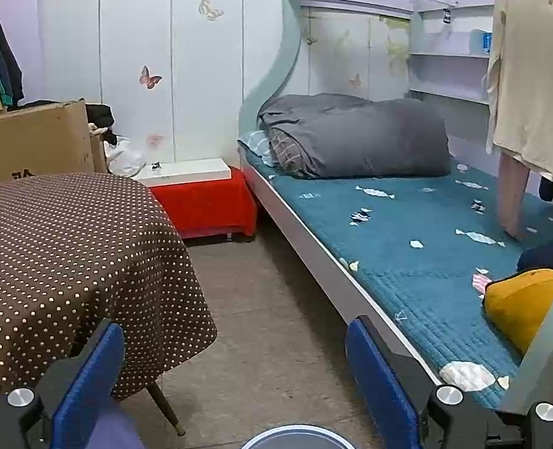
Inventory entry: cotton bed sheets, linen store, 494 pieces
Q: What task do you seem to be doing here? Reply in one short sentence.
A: No clear task can be made out, though I may be about to tidy this bedroom.
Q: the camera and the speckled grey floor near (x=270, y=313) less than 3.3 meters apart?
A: yes
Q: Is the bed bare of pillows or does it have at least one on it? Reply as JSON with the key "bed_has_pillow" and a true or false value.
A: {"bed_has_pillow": true}
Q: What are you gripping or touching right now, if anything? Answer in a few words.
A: Nothing that can be seen
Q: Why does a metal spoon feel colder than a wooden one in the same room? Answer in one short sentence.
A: Metal conducts heat away from your hand faster than wood does.
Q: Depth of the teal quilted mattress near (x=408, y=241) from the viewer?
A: 1.03 meters
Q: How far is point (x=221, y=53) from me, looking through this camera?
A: 1.87 meters
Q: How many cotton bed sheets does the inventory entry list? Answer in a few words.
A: 494 pieces
